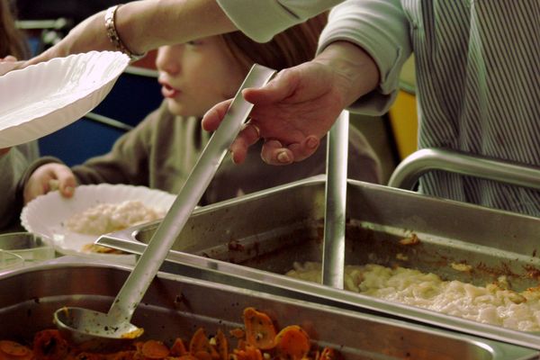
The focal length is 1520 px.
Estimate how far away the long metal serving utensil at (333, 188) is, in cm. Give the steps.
Edge pixels: (341, 112), (334, 288)
True size ≈ 18.3 cm
Size in the image = √((341 - 334)² + (288 - 112)²) = 176 px
Depth = focal length · true size / size in the image = 1520 · 18.3 / 176 = 158.0 cm
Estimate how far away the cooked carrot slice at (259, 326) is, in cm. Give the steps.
Edge pixels: (259, 311), (259, 349)
True size ≈ 3.3 cm
Size in the image = 349 - 311 = 38 px
Depth = focal length · true size / size in the image = 1520 · 3.3 / 38 = 132.0 cm
